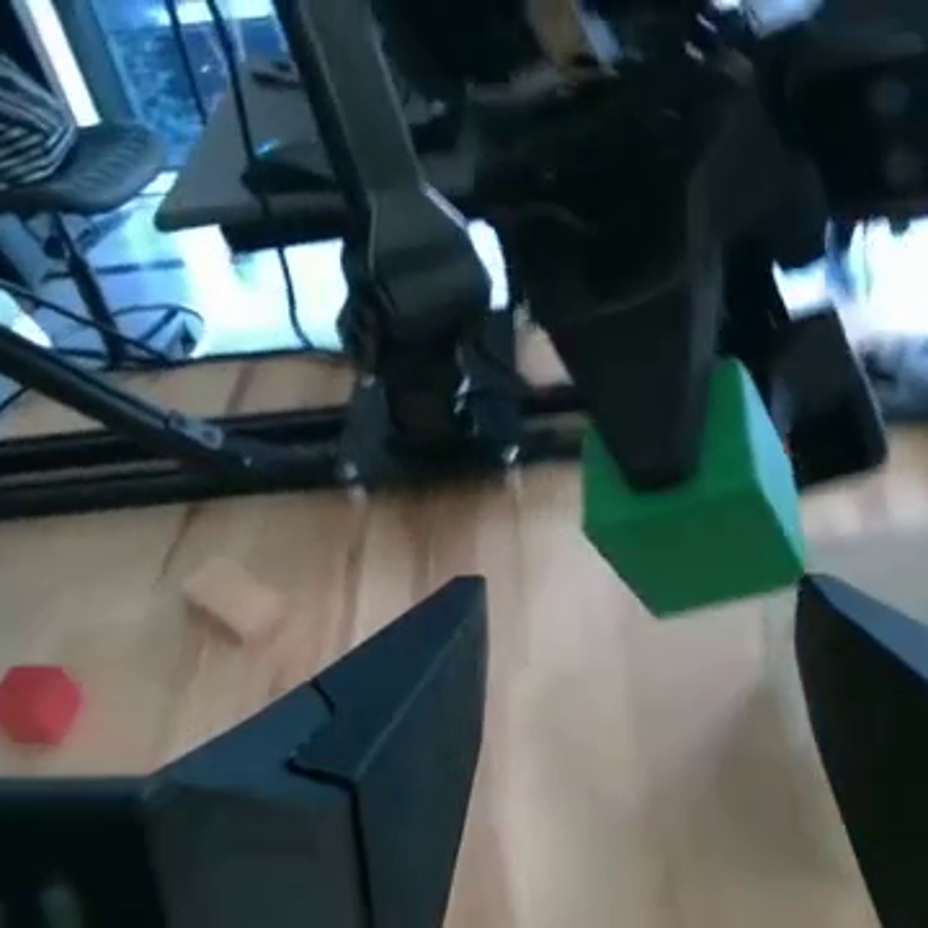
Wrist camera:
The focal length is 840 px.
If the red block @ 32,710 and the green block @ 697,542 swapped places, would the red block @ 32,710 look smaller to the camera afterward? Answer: No.
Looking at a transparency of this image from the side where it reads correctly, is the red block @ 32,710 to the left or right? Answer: Left.
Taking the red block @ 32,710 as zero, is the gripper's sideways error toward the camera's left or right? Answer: Right.
